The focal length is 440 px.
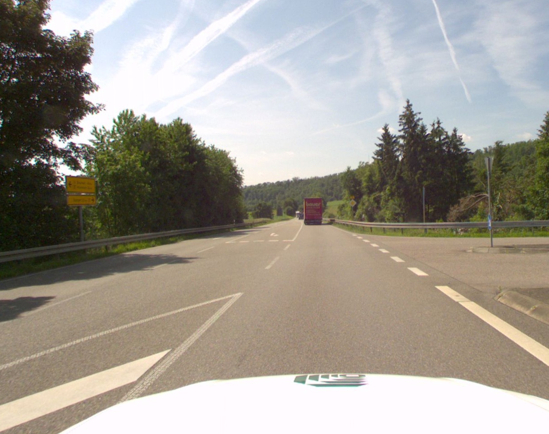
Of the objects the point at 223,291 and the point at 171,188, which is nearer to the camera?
the point at 223,291

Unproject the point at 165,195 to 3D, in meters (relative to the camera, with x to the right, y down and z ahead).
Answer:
(-8.40, -1.68, 36.00)

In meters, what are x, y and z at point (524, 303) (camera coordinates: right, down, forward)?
(3.73, 1.27, 6.16)

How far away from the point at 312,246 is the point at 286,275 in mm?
8735

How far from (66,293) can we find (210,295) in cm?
338

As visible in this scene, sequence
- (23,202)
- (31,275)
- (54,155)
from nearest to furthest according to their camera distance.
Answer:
(31,275)
(23,202)
(54,155)

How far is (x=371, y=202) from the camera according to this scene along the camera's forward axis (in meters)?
57.9

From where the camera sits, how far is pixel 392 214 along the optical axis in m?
41.6

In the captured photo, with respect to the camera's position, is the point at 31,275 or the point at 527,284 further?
the point at 31,275

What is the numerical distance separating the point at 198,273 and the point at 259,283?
2.48 metres

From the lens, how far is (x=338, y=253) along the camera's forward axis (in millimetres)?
15664

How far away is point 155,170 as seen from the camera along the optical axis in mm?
36462

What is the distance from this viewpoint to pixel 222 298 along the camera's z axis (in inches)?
306

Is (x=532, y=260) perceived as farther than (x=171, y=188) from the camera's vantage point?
No

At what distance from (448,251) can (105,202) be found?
21752 mm

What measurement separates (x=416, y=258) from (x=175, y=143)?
2699cm

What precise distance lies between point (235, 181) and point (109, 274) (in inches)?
2018

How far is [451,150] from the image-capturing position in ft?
155

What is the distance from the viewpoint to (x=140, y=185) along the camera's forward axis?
3035 cm

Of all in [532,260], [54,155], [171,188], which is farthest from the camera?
[171,188]

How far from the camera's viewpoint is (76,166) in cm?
2190

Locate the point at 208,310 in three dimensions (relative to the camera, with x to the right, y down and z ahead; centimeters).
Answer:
(-99, 143, 703)

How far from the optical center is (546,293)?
651cm
